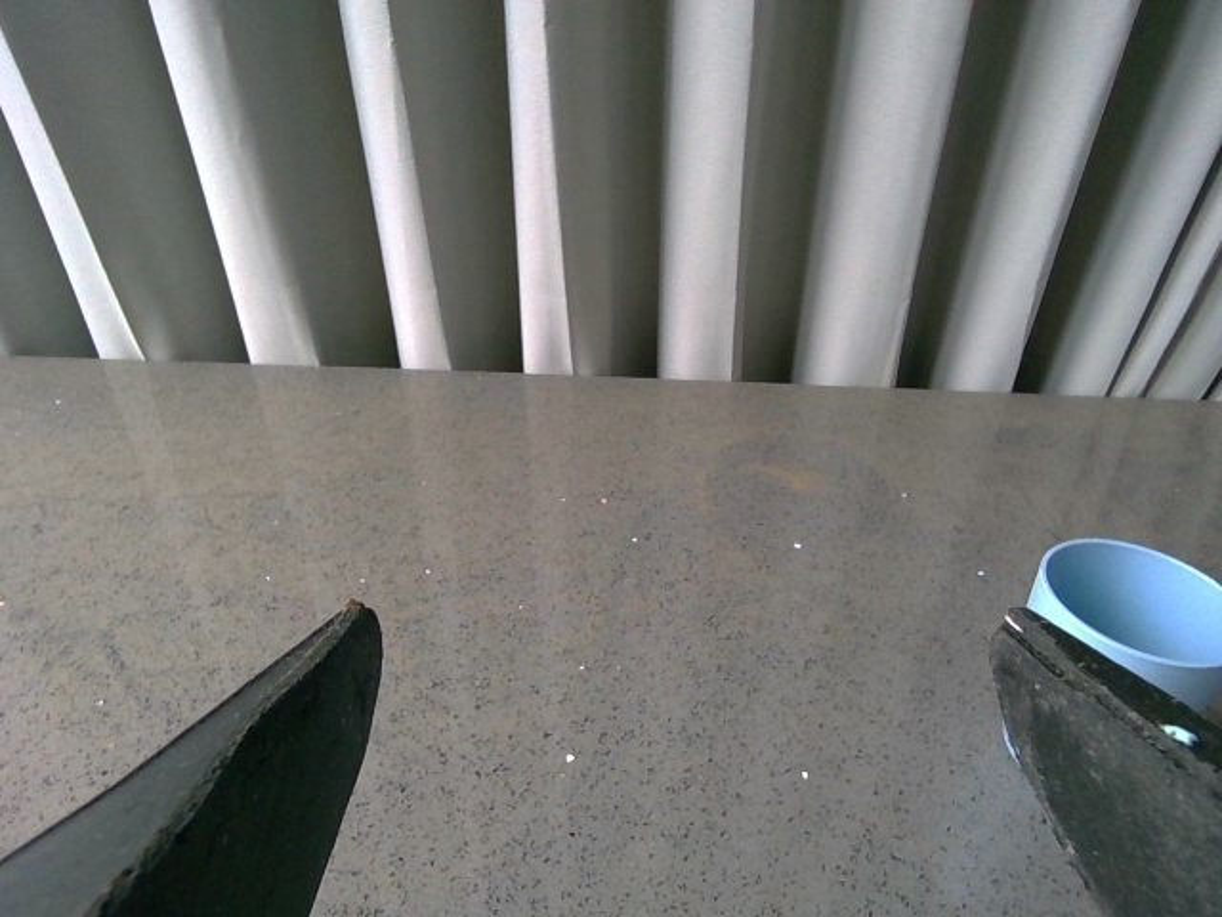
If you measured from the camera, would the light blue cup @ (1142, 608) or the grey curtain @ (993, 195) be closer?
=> The closer one is the light blue cup.
